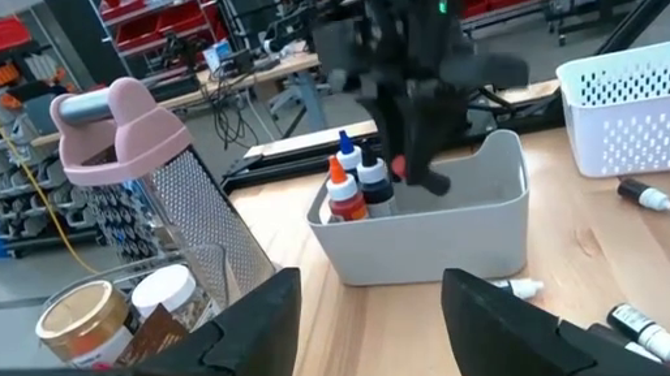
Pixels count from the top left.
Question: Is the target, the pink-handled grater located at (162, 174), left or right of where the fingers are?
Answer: left

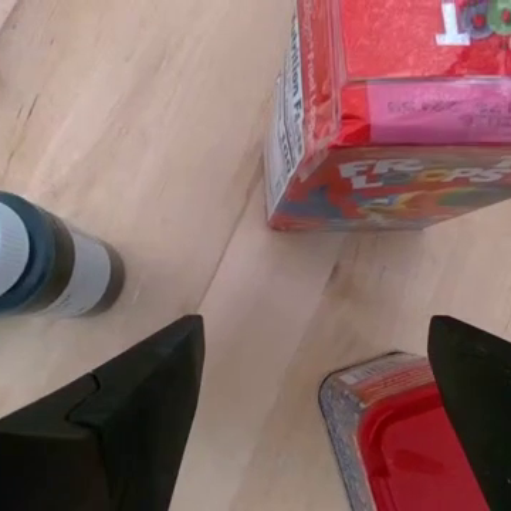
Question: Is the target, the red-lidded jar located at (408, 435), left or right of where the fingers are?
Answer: right

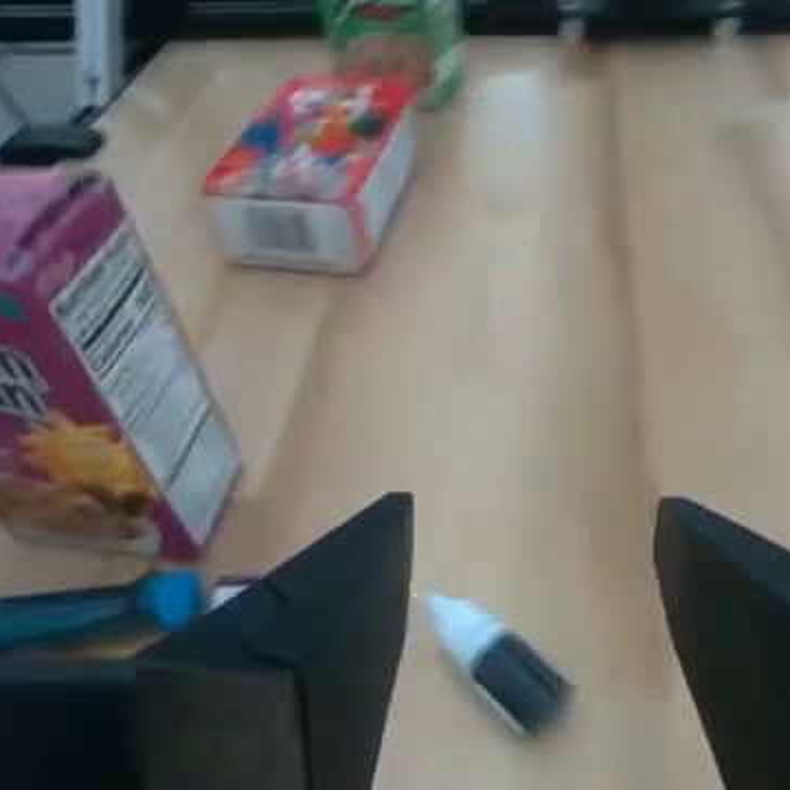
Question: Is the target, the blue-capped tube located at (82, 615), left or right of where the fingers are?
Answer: left

